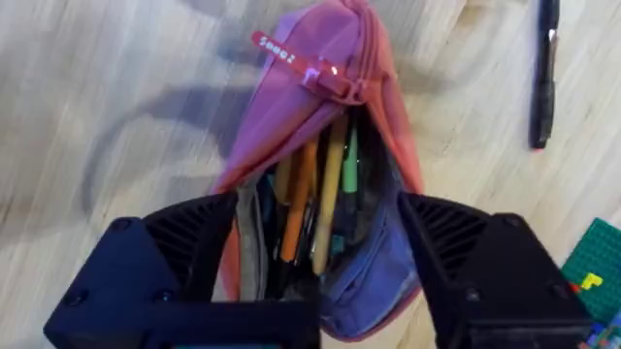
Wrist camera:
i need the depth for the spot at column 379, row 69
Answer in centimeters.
18 centimeters
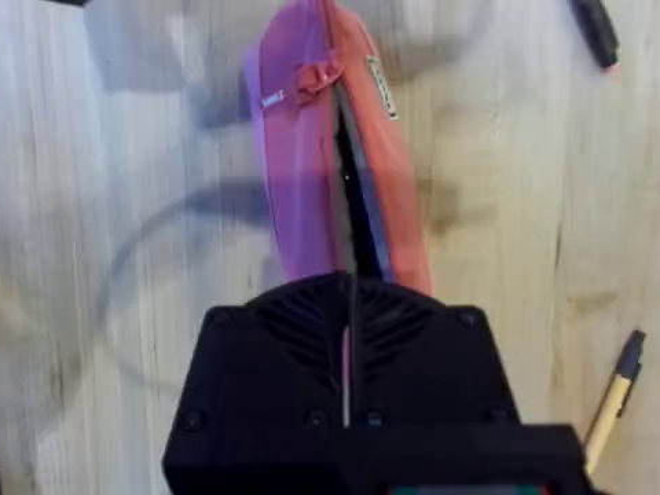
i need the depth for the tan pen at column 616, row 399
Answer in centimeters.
35 centimeters
